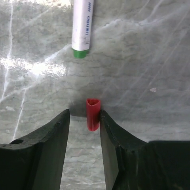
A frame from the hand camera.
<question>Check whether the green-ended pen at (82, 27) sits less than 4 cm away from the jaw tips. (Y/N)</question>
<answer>N</answer>
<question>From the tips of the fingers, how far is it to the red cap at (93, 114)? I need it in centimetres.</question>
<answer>1.0 cm</answer>
